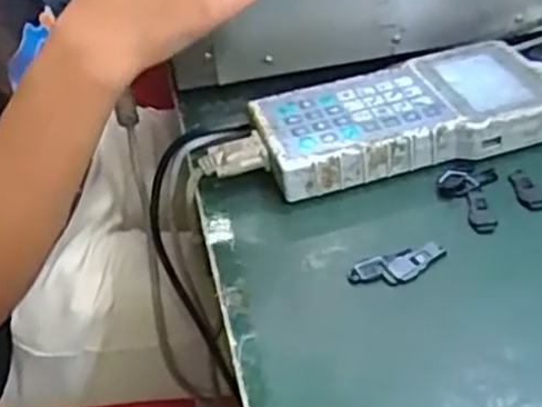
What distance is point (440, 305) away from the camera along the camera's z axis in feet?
1.425

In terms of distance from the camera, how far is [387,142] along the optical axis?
508 mm

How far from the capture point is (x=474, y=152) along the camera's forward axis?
52.2 centimetres

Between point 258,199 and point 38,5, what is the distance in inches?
16.51

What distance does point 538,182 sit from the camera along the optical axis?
1.618ft

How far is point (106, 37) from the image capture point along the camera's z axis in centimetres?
50.2

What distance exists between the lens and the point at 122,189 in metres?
0.840

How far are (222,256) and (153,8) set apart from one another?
161 millimetres

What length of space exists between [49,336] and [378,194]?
0.328m

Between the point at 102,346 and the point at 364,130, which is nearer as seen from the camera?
the point at 364,130

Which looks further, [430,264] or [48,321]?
[48,321]

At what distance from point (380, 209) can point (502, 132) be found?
10.0 centimetres

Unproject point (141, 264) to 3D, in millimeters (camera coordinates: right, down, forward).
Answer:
(-113, 53, 730)

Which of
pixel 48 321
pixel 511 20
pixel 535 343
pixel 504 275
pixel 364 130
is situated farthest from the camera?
pixel 48 321

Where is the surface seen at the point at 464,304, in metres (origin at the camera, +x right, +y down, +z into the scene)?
(0.105, 0.054, 0.431)

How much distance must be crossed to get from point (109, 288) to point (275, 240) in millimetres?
253

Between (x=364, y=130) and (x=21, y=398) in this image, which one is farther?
(x=21, y=398)

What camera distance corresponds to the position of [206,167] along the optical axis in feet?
1.741

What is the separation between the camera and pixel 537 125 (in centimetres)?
52.0

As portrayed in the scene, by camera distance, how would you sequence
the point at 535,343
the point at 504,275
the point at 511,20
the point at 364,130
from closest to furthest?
1. the point at 535,343
2. the point at 504,275
3. the point at 364,130
4. the point at 511,20

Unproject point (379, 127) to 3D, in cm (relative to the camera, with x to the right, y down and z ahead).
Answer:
(7.0, -4.9, 52.3)

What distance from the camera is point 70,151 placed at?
2.031 feet

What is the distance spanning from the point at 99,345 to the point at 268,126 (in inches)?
10.65
